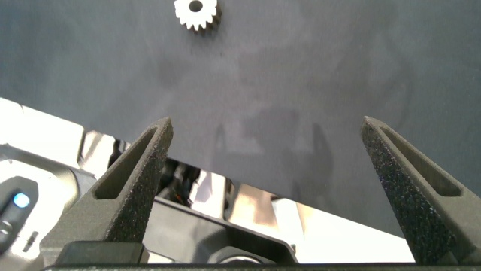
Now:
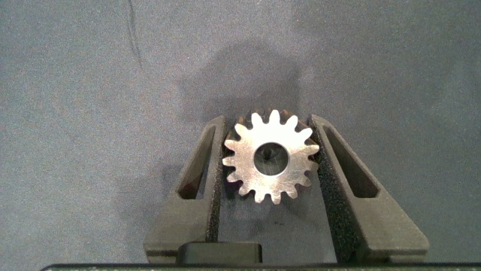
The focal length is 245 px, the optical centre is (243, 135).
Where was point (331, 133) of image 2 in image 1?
on the gripper
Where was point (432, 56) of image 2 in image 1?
out of view
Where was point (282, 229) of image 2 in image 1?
[225, 58]
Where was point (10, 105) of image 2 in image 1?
[88, 37]
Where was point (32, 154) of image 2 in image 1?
[101, 59]
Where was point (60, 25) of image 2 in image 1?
out of view
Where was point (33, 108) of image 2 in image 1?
[97, 35]
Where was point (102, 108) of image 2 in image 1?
[126, 24]
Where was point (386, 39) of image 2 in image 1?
out of view
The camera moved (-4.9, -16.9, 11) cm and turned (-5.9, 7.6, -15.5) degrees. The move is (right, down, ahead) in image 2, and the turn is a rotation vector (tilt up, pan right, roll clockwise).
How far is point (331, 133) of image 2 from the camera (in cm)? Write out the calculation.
Same point in image 1: it moves with the camera, so can't triangulate
Estimated depth ≈ 10.3 cm
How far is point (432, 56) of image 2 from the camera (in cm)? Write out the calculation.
Same point in image 1: out of view, so can't triangulate
Estimated depth ≈ 11.8 cm
